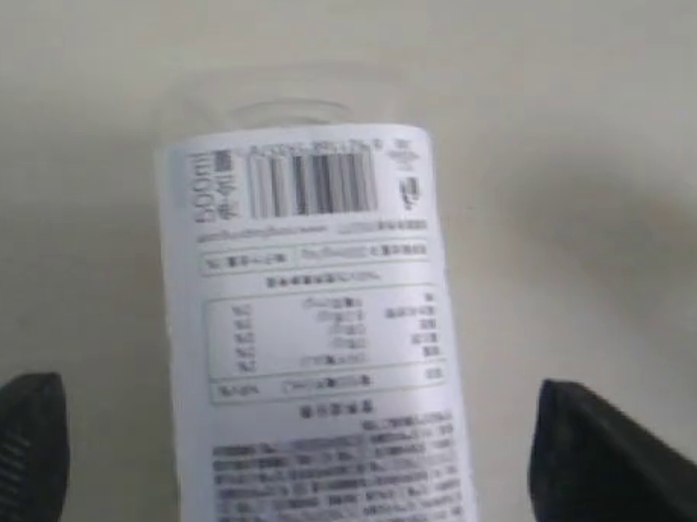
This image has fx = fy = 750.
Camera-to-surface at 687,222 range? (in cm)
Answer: Depth: 22.2 cm.
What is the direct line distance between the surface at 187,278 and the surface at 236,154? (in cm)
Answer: About 2.7 cm apart.
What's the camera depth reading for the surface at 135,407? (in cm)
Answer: 19.8 cm.
